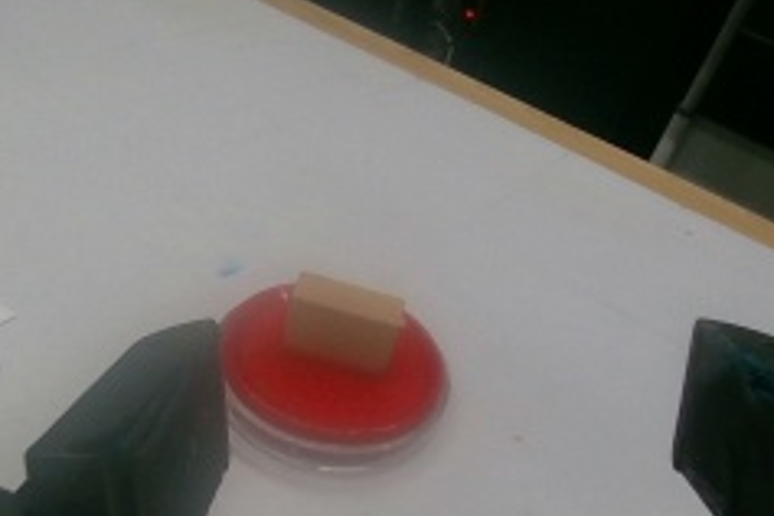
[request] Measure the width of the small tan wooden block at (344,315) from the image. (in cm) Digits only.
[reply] 2.4
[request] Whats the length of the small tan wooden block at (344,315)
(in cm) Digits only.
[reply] 3.6
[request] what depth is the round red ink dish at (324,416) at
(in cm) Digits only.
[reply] 21.7
